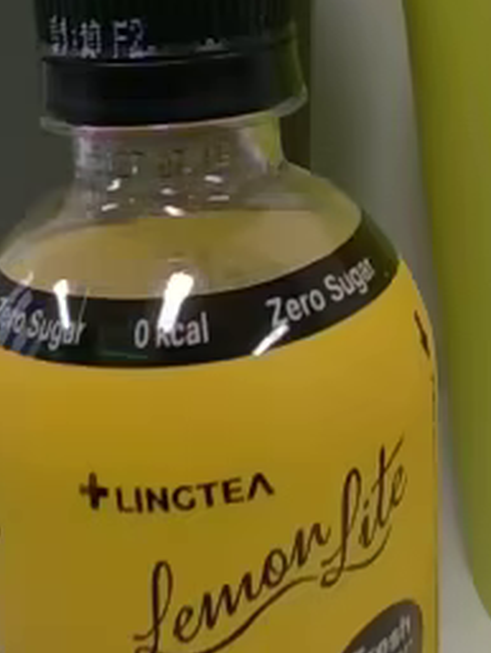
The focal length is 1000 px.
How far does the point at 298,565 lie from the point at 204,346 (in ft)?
0.090

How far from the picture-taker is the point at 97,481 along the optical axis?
4.34 inches

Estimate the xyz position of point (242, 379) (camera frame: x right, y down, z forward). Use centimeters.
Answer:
(0.0, 0.5, 10.9)

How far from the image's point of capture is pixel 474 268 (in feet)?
0.801

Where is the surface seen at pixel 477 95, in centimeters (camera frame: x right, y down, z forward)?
(5.2, -5.2, 21.6)

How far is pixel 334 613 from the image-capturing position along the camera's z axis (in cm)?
12.1

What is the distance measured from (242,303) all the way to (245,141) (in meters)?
0.019

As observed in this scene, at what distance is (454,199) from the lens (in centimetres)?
24.2

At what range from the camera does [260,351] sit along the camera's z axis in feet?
0.359

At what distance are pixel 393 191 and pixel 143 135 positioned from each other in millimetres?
323

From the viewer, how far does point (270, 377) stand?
0.359 feet

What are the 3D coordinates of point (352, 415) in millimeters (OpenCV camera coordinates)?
(12, 10, 113)

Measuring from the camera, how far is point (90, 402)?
0.358 ft

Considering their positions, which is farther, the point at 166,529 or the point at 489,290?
the point at 489,290

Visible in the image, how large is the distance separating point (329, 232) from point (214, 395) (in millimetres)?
26

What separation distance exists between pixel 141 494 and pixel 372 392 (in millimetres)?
28

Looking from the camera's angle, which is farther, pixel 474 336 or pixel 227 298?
pixel 474 336

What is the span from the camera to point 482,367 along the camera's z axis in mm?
258

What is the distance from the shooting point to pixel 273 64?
0.371ft

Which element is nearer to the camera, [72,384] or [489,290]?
[72,384]

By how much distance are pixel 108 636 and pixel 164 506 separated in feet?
0.062
